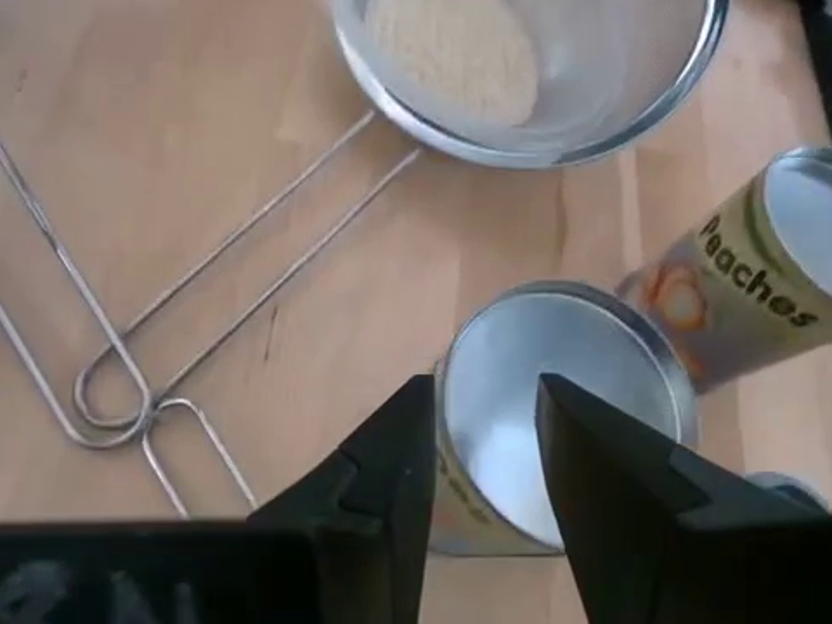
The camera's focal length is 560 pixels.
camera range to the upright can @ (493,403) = 13 cm
